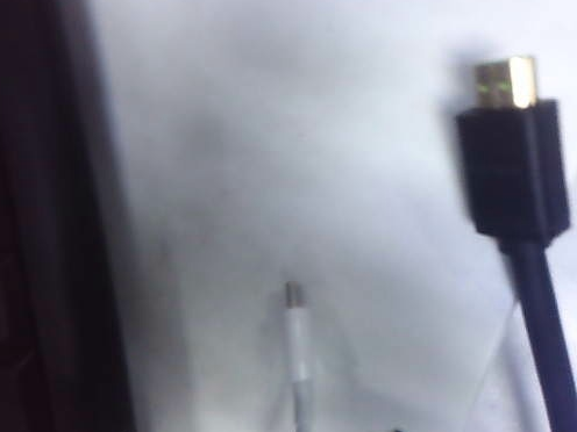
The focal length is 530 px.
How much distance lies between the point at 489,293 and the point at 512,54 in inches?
2.30

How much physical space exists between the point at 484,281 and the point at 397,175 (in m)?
0.03

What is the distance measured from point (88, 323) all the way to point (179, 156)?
4.9 centimetres

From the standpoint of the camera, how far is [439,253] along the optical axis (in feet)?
0.43

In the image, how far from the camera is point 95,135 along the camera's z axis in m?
0.15

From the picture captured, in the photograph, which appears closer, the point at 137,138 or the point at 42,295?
the point at 42,295

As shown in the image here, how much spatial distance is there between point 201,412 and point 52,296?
5.2cm

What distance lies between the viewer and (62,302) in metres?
0.13

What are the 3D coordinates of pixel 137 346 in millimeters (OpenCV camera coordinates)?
(-43, 37, 151)

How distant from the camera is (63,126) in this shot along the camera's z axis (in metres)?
0.13

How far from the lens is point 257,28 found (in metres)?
0.14

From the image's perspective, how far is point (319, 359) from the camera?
14.0 cm

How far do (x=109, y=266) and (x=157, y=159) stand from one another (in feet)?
0.10

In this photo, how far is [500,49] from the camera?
0.13 metres

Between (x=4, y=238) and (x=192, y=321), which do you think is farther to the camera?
(x=192, y=321)

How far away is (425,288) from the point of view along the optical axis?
0.13 meters

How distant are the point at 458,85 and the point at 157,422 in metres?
0.12

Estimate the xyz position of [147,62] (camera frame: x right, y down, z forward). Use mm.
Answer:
(-39, -42, 147)

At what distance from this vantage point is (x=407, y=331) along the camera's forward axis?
0.442 feet

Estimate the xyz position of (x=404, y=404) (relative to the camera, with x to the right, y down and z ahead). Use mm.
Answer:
(30, 49, 136)
